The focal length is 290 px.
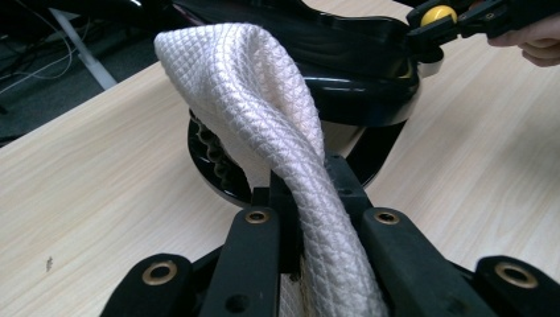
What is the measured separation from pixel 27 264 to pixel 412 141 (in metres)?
0.46

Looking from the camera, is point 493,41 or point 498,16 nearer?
point 498,16

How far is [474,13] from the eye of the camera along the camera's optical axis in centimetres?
24.2

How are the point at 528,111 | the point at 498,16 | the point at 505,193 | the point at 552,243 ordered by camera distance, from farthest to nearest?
the point at 528,111 > the point at 505,193 > the point at 552,243 > the point at 498,16

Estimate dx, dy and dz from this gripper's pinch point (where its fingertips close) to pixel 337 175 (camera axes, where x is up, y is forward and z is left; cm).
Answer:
(0.2, -1.9, -0.9)

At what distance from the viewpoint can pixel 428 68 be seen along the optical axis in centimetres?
27.9

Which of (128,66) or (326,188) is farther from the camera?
(128,66)

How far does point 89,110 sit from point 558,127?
2.152ft

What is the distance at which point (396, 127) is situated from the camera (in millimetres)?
369

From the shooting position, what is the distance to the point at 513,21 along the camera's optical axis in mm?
229

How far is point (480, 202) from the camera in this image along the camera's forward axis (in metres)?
0.31

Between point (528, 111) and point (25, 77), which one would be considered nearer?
point (528, 111)

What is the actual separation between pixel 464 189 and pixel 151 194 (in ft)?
1.20

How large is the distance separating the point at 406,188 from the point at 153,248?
28.8 centimetres

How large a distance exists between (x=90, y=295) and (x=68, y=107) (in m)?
1.41

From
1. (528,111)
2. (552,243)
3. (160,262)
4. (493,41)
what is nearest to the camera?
(160,262)

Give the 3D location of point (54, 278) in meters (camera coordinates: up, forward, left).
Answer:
(-0.123, 0.294, 0.233)

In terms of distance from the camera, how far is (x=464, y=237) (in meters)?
0.29

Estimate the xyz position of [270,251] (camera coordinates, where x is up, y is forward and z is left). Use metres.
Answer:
(-0.020, 0.062, 0.002)

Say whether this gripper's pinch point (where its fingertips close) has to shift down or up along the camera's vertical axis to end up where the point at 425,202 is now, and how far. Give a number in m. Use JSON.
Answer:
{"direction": "down", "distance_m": 0.042}

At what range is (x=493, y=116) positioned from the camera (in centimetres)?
38.4

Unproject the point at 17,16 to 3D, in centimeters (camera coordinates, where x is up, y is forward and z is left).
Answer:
(73.8, 148.0, 135.6)

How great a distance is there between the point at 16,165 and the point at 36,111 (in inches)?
50.72

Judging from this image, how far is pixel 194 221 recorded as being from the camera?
0.32 metres

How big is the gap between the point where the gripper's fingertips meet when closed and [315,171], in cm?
3.4

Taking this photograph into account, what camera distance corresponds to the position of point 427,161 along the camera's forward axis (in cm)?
34.9

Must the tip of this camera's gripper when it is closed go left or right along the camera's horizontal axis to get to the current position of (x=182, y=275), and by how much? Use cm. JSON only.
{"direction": "left", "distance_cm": 3.0}
